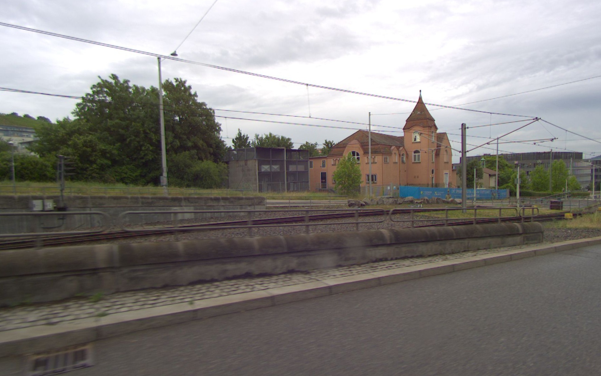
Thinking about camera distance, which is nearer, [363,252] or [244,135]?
[363,252]

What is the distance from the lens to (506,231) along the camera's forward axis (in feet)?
29.4

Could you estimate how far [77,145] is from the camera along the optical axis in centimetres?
3708

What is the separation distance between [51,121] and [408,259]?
44593 millimetres

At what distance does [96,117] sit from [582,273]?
154ft

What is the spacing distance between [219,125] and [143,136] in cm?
1169

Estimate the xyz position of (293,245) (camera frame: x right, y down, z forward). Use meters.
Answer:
(-0.11, 0.91, 5.53)

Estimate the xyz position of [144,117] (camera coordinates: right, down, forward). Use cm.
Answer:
(-1910, -821, 4095)

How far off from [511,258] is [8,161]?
42.5 m

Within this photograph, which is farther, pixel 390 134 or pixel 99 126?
pixel 390 134

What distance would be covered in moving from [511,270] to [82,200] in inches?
756

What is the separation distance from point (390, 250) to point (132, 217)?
16.8 metres

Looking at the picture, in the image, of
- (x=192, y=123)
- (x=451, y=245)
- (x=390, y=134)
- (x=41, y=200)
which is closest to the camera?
(x=451, y=245)

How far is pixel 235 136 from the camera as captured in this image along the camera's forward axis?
61155 mm

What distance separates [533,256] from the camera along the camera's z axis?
26.5 ft

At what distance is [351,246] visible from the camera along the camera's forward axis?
6.26 meters

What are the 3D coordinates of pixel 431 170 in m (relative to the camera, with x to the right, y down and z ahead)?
(25.95, -3.34, 66.96)

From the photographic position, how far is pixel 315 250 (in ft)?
19.0

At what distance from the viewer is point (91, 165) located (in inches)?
1460

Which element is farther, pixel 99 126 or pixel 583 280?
pixel 99 126

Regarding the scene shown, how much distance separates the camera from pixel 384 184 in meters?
59.3

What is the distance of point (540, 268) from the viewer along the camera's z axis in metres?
6.79

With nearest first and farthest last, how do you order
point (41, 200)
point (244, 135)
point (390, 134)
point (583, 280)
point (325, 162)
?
point (583, 280) < point (41, 200) < point (244, 135) < point (325, 162) < point (390, 134)
